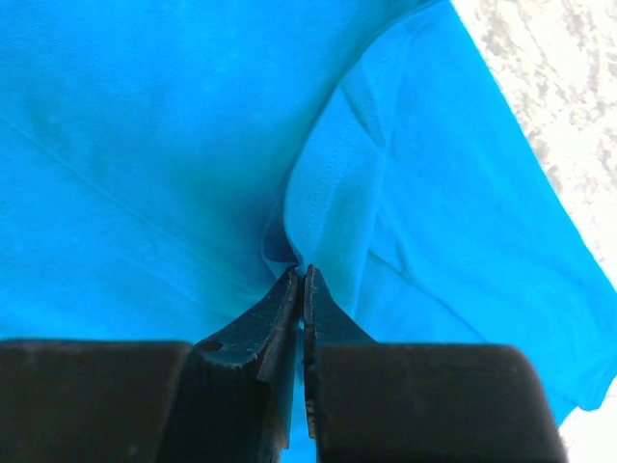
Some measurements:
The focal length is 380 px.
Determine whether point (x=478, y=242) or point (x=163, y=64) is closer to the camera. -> Point (x=163, y=64), by the look of it.
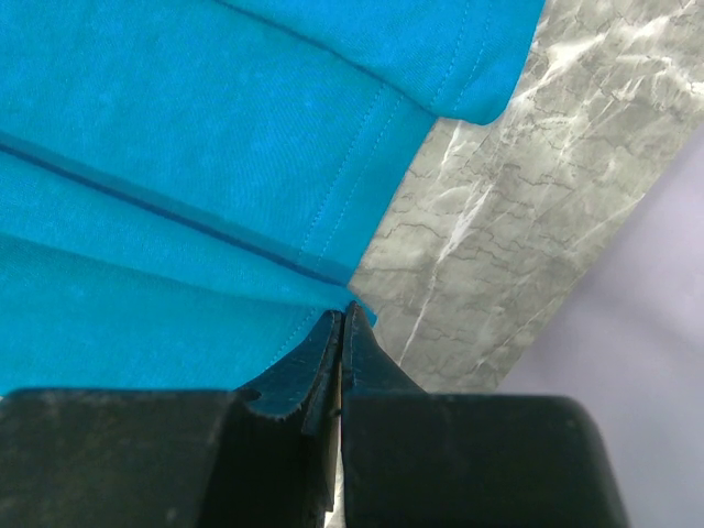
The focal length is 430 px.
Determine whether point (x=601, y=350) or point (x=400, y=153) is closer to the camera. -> Point (x=400, y=153), by the look of it.
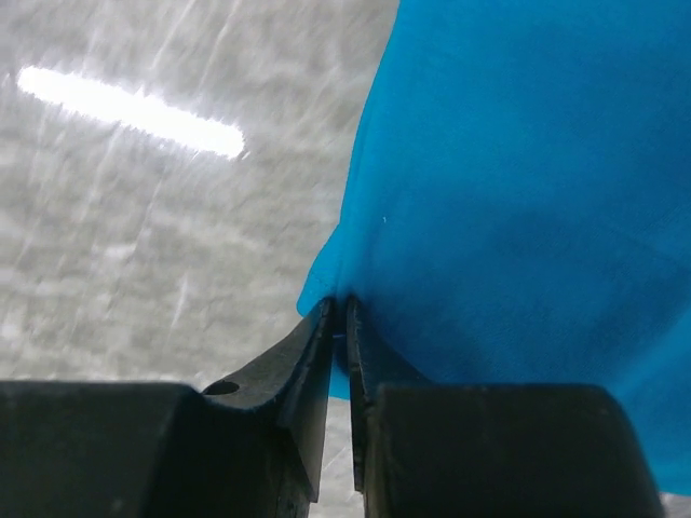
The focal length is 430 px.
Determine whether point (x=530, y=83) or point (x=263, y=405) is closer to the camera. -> Point (x=263, y=405), by the look of it.
